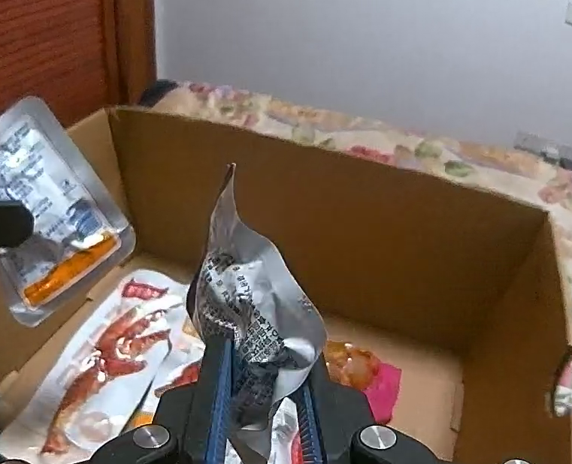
<question>Which of the spot at pixel [162, 172] and the spot at pixel [185, 410] is the camera farther from?</question>
<answer>The spot at pixel [162, 172] is further away.</answer>
<question>In terms of distance to the camera, which is greater: the spot at pixel [289, 215] or the spot at pixel [57, 447]?</question>
<answer>I'd go with the spot at pixel [289, 215].</answer>
<question>Where along the depth axis is the spot at pixel [231, 424], counting from the camera?</question>
<answer>Around 120 mm.</answer>
<question>farther from camera: the spot at pixel [487, 369] or the spot at pixel [38, 209]?</question>
<answer>I think the spot at pixel [487, 369].</answer>
